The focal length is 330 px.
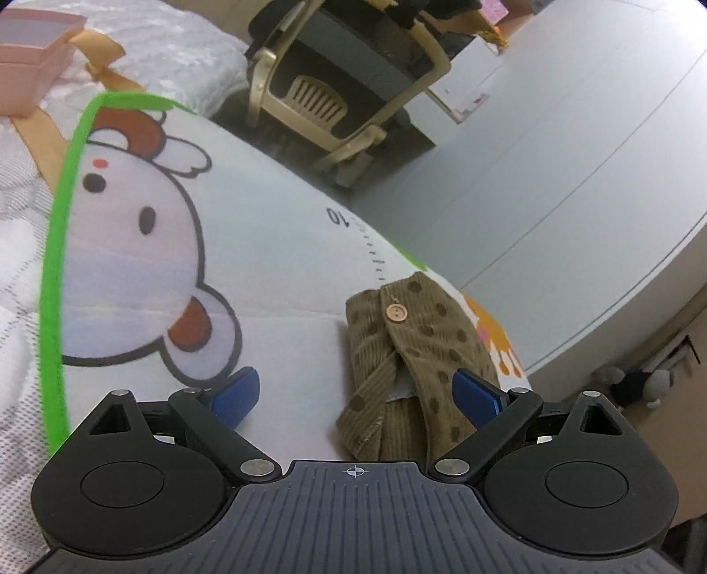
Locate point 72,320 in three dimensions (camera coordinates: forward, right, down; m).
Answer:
(0.117, -0.139, 0.014)

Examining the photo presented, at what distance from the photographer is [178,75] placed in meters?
0.37

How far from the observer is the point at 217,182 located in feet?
0.78

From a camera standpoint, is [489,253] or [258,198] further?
[489,253]

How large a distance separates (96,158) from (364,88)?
35.56 inches

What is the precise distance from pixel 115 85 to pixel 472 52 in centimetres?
155.4

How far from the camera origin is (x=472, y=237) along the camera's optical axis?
3.609 ft

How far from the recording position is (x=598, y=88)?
0.77m

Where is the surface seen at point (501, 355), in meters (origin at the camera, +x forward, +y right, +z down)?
(0.463, 0.227, 0.099)

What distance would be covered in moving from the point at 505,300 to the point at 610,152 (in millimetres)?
601

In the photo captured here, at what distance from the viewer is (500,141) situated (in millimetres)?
1117

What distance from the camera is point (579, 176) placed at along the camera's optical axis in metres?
0.80

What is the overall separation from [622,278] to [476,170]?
29.04 inches

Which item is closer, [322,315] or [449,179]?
[322,315]

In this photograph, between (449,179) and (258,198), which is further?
(449,179)

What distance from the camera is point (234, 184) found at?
252 mm

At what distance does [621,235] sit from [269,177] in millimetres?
874

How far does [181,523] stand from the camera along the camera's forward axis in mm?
41

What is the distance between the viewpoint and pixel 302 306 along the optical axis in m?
0.24

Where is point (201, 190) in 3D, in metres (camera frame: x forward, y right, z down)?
(0.222, -0.116, -0.077)

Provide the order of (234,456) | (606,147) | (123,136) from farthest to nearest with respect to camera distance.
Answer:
1. (606,147)
2. (123,136)
3. (234,456)

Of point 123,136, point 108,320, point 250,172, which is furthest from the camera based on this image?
point 250,172

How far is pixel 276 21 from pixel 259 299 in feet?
2.91
